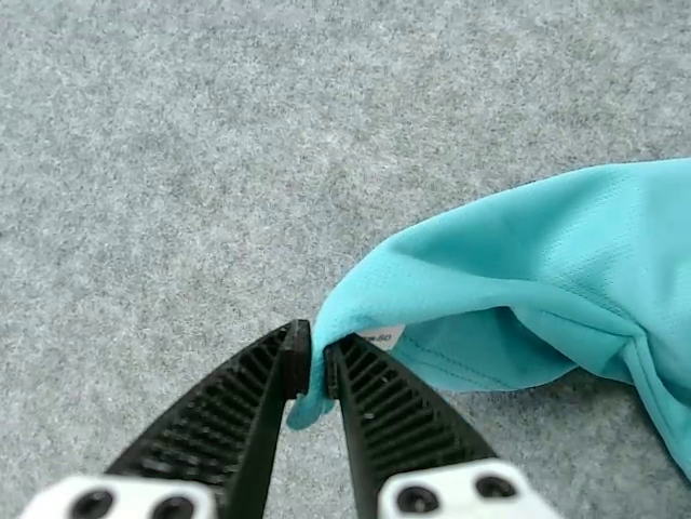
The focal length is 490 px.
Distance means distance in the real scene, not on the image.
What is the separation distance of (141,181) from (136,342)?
80 mm

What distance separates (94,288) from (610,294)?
0.227 metres

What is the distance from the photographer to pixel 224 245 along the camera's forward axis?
0.747ft

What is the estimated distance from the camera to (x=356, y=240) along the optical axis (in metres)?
0.205

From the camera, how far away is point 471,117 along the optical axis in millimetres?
199

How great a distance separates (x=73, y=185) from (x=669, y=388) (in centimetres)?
28.0

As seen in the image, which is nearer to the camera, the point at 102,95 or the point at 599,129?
the point at 599,129

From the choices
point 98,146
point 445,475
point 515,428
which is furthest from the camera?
point 98,146

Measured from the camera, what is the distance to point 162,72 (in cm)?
25.8

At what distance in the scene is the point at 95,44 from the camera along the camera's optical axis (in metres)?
0.277

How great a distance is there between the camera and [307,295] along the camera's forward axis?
209 millimetres

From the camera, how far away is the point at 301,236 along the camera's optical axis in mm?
215

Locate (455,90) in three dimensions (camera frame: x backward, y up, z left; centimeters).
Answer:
(-20.4, 6.8, -5.1)

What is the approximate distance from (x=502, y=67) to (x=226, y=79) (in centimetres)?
13.0

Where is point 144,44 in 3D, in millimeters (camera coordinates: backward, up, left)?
(-266, 113, 101)

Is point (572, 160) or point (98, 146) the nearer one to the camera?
point (572, 160)

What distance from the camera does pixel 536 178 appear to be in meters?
0.187

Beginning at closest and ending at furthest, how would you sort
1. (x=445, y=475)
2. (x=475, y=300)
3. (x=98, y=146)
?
(x=445, y=475) → (x=475, y=300) → (x=98, y=146)

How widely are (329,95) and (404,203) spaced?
63mm

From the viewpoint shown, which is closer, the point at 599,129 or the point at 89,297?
the point at 599,129

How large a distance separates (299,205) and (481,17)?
110mm

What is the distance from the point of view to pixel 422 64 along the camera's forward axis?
0.211m

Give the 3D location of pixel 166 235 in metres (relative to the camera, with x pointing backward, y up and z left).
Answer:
(-0.239, 0.010, 0.081)
